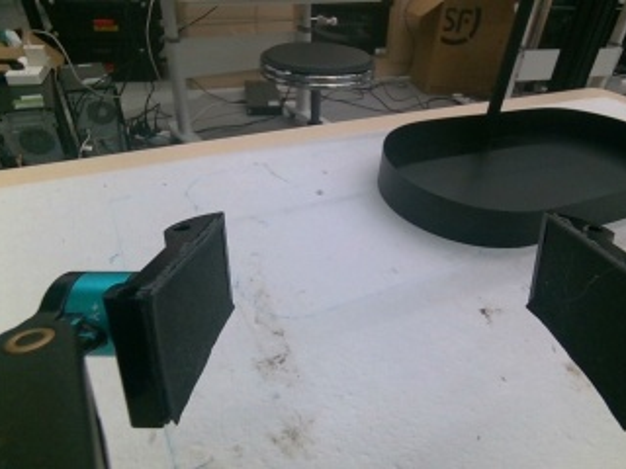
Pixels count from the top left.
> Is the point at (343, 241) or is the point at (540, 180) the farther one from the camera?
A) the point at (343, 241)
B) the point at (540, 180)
B
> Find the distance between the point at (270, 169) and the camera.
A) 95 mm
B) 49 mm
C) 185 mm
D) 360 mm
D
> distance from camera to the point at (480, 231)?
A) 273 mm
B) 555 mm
A
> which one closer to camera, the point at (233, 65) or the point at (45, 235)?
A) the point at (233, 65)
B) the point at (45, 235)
B
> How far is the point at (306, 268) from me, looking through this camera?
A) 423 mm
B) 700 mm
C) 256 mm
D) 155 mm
C
